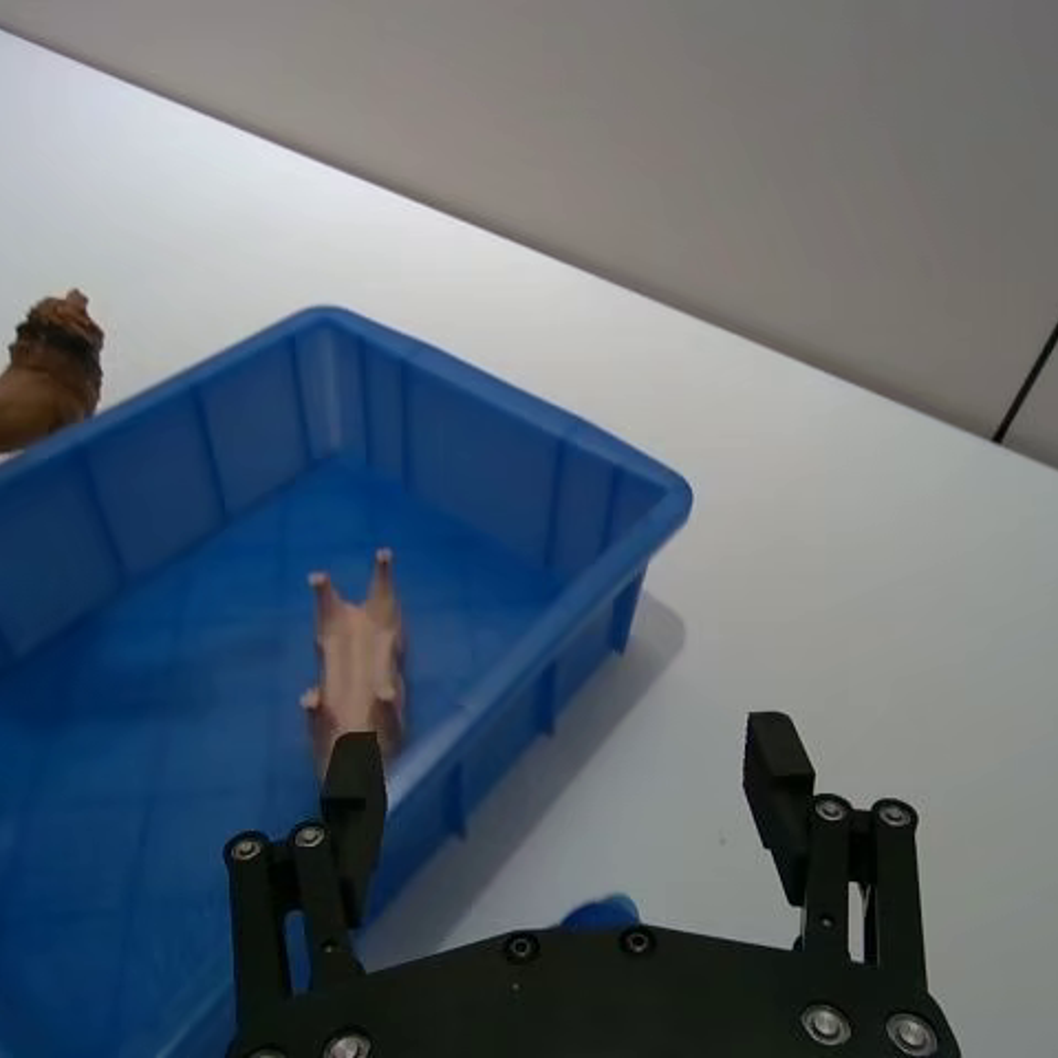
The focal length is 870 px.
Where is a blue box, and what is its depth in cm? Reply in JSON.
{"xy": [148, 472], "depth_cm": 30.9}
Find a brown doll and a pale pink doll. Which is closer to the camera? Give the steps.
Brown doll: at (16, 397), depth: about 33.5 cm
Pale pink doll: at (360, 664), depth: about 27.5 cm
Depths: 27.5 < 33.5
Answer: pale pink doll
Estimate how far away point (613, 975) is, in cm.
10.7
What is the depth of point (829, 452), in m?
0.43
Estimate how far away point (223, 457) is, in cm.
33.6
